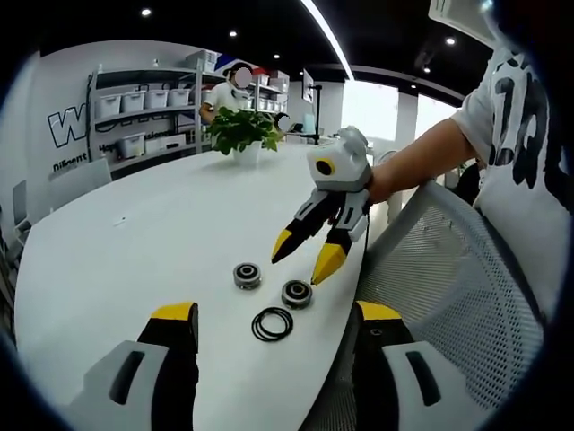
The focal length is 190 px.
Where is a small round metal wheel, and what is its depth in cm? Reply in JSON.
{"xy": [246, 273], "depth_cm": 27.3}
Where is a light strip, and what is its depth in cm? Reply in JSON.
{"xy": [345, 65], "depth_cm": 306.9}
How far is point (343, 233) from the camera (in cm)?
20.8
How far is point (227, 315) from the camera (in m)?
0.220
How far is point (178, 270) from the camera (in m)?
0.279
